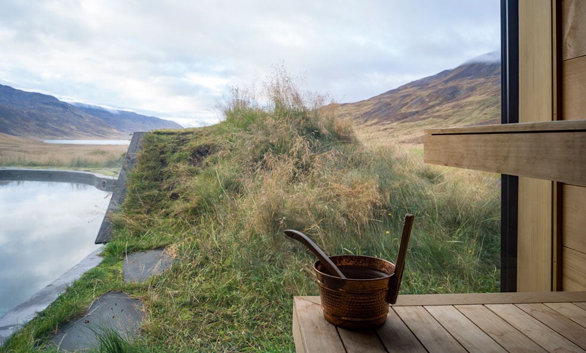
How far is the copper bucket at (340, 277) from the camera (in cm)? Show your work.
Opposite edges: (283, 232), (410, 232)
Actual size ≈ 28.1 cm
Size in the image = 410 − 283 = 127 px
Focal length ≈ 370 px
Distance = focal length × actual size ÷ size in the image = 370 × 28.1 ÷ 127 = 81.9 cm
